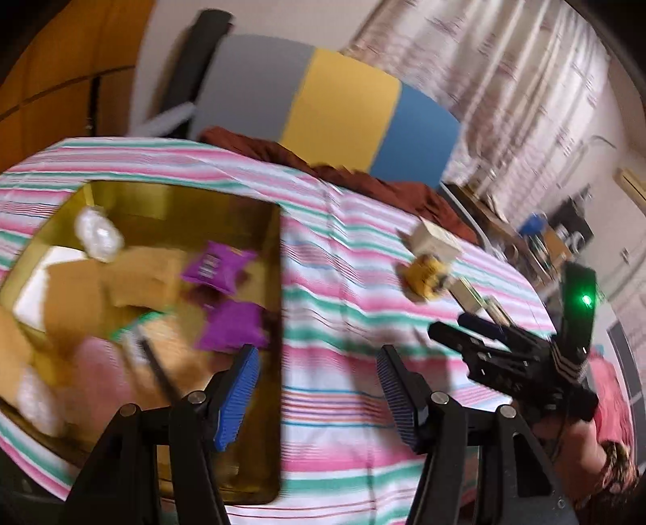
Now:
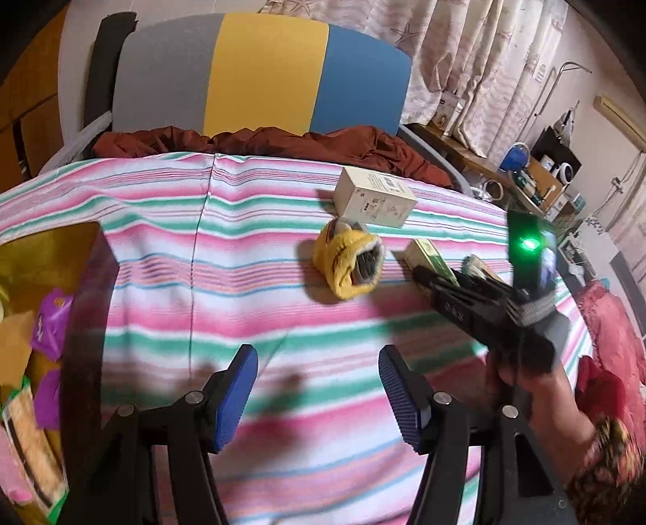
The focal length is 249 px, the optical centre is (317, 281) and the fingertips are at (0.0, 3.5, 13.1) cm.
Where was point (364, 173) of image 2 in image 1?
[430, 224]
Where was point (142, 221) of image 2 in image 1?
[292, 216]
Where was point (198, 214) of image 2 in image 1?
[324, 224]
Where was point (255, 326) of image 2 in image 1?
[379, 305]
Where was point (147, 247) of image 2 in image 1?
[303, 237]
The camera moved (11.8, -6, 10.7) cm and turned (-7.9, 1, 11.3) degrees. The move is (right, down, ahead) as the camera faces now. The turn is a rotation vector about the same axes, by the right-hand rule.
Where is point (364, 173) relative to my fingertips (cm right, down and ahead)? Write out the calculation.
Same point in image 1: (430, 224)
Lens distortion: too large to triangulate
Depth by eye ~ 29.3 cm
Right of the camera ~ 6.0 cm
Down from the camera ~ -13.9 cm
Offset = (right, down, depth) - fingertips = (6.0, -13.9, 29.3) - (0.0, 3.5, 13.1) = (6.0, -17.4, 16.2) cm
Is that point where the fingertips would close? no
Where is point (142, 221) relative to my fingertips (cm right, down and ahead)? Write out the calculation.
Same point in image 1: (292, 216)
Lens distortion: too large to triangulate
Depth by eye ~ 20.3 cm
Right of the camera ~ -18.0 cm
Down from the camera ~ -6.2 cm
Offset = (right, down, depth) - fingertips = (-18.0, -6.2, 20.3) - (0.0, 3.5, 13.1) = (-18.0, -9.7, 7.2) cm
Is that point where the fingertips would close? no
